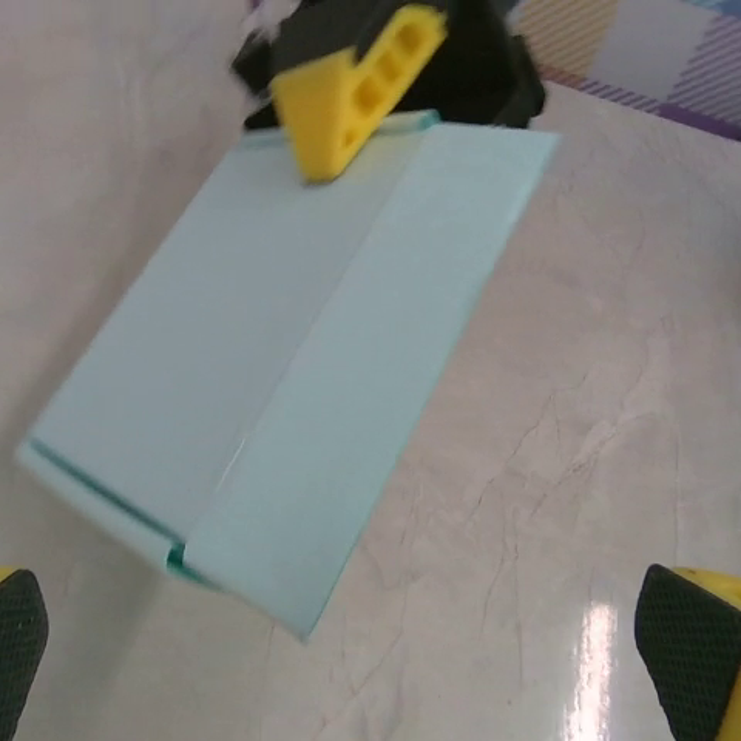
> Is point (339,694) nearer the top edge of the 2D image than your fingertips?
no
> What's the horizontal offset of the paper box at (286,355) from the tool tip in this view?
left by 1.5 cm
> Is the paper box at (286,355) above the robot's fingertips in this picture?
yes
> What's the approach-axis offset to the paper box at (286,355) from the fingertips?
8.5 cm
